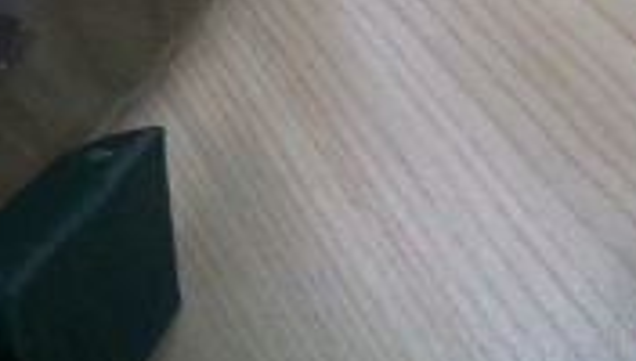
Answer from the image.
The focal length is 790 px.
Query: Depth ordering question: pixel (x=77, y=294) in front of pixel (x=319, y=240) relative to the camera?
(a) Yes (b) No
Result: (a)
Query: Hey, which is nearer the camera, pixel (x=153, y=196) or pixel (x=200, y=19)?
(a) pixel (x=153, y=196) (b) pixel (x=200, y=19)
Result: (a)
Query: Camera-to-pixel (x=363, y=351) range?
(a) 18.8cm (b) 10.0cm (c) 2.9cm (d) 5.4cm
Result: (b)
Query: What's the distance from my viewpoint to pixel (x=424, y=55)?
(a) 11.7cm (b) 18.5cm
Result: (a)
Query: Estimate the distance between the camera and pixel (x=500, y=131).
(a) 32.5cm (b) 18.9cm (c) 6.4cm (d) 11.1cm
Result: (d)
